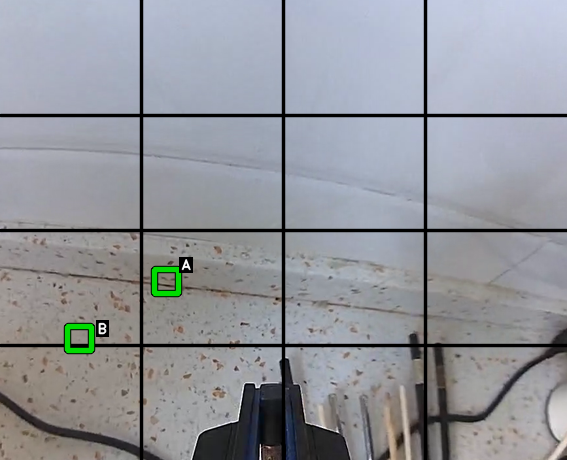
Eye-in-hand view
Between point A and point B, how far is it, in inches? about 3.1 inches
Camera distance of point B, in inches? about 10.4 inches
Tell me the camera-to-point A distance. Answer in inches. about 11.7 inches
